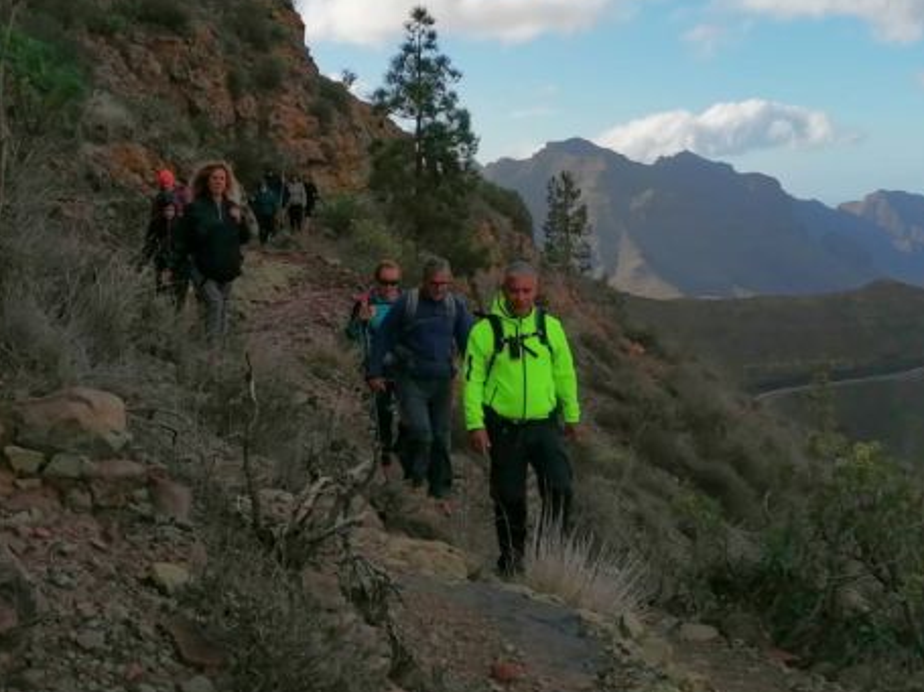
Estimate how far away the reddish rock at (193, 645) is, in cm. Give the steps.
Edges: (175, 613), (207, 671)
Real size ≈ 19.9 cm
Size in pixels = sqrt((207 - 175)^2 + (671 - 613)^2) = 66 px
Focal length ≈ 1060 px
Depth = focal length * real size / size in pixels = 1060 * 19.9 / 66 = 319.6 cm
